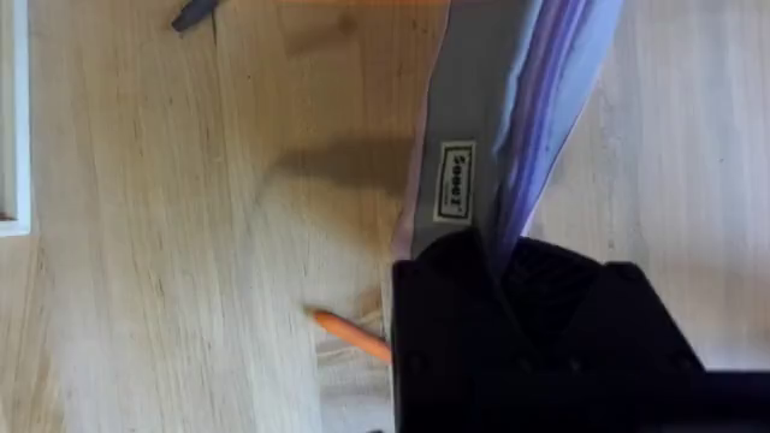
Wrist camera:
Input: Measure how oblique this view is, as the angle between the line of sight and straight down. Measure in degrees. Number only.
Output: 6
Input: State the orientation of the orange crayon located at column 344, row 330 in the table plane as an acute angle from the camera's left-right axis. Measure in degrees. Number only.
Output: 25
